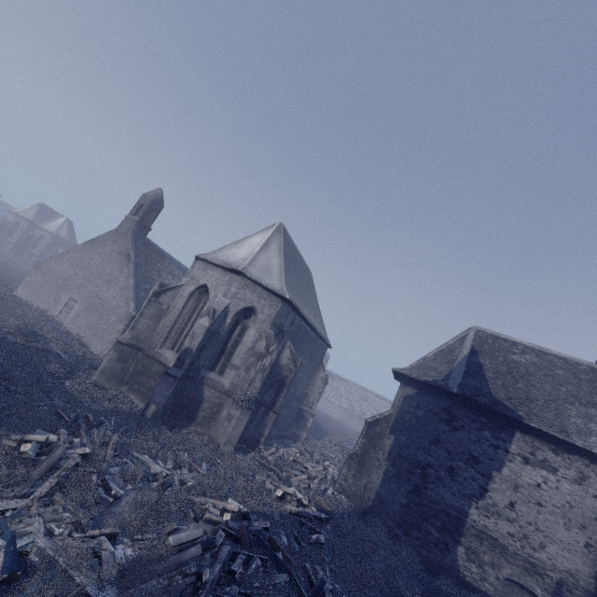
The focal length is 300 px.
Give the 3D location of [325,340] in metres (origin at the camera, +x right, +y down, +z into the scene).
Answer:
(1.99, 3.10, 22.30)

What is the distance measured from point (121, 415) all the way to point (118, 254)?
1602cm

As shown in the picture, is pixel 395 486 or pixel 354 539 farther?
pixel 395 486

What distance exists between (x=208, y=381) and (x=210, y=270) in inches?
213

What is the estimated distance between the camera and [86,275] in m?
23.3

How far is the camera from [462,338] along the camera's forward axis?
17406 millimetres

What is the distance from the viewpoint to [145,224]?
24.6 meters

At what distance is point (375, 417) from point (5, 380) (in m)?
15.6

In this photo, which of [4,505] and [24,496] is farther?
[24,496]

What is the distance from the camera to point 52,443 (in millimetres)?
7234

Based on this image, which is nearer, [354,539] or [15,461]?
[15,461]

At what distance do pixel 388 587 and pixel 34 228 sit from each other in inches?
3138

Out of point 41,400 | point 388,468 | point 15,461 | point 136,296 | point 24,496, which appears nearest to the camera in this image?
point 24,496

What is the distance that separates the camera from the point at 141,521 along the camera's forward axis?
21.9 ft

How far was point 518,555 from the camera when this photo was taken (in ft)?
37.3

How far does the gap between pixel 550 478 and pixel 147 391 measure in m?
17.1

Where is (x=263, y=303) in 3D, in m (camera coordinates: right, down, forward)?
(-1.74, 0.25, 14.83)

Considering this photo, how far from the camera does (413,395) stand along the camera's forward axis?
15.8 meters

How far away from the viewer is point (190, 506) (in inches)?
312

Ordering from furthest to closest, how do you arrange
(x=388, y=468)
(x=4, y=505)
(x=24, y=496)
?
(x=388, y=468)
(x=24, y=496)
(x=4, y=505)

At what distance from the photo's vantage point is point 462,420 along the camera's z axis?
532 inches

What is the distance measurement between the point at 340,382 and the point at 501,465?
197ft

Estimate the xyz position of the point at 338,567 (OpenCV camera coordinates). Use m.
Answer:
(1.10, 7.47, 8.28)
